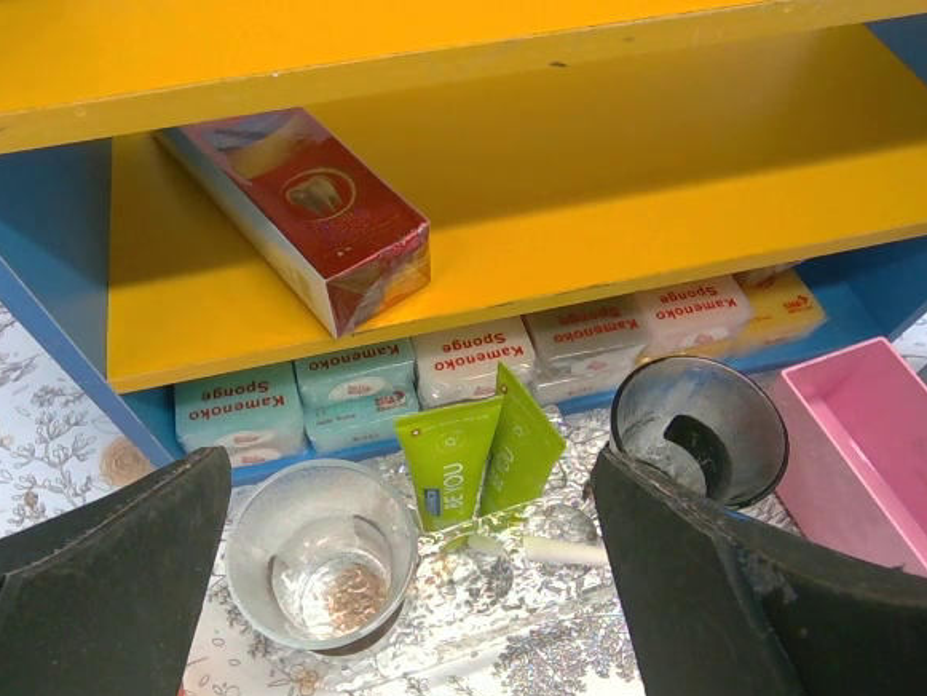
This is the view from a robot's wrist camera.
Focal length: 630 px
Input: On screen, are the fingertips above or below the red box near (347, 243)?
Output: Below.
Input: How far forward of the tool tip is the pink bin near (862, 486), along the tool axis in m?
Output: 0.088 m.
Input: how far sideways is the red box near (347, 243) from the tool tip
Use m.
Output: Left: 0.029 m.
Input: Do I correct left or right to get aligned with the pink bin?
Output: Right.
